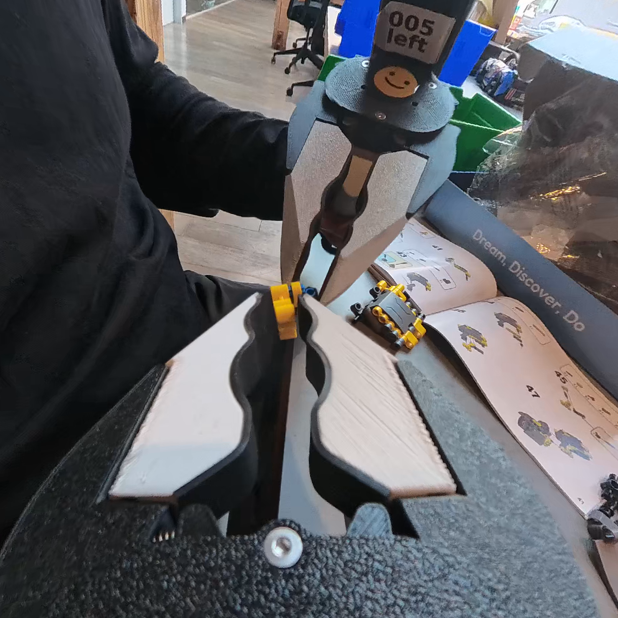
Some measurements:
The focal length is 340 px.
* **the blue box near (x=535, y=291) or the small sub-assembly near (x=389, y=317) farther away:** The blue box
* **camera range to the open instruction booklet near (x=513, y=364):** 30.4 cm
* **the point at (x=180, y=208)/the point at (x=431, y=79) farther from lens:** The point at (x=180, y=208)
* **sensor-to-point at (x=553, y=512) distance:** 22.4 cm
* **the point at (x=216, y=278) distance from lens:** 40.5 cm
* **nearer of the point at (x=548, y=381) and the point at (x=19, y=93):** The point at (x=19, y=93)
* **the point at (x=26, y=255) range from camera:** 13.1 cm
